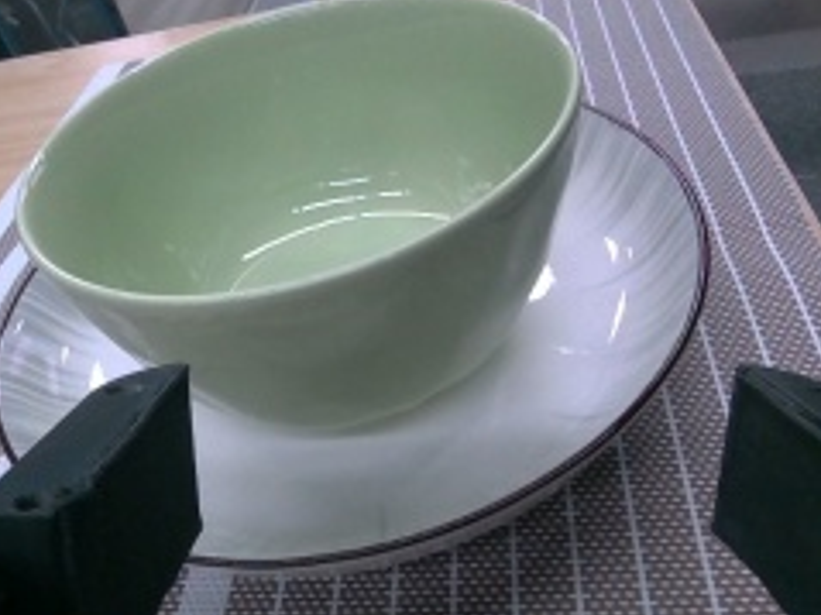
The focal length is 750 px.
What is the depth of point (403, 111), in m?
0.208
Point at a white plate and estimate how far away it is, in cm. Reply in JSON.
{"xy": [352, 499], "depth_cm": 16.7}
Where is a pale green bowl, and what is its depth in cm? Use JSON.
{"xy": [290, 200], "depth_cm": 22.0}
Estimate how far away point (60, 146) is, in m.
0.176
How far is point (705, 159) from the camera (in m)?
0.247
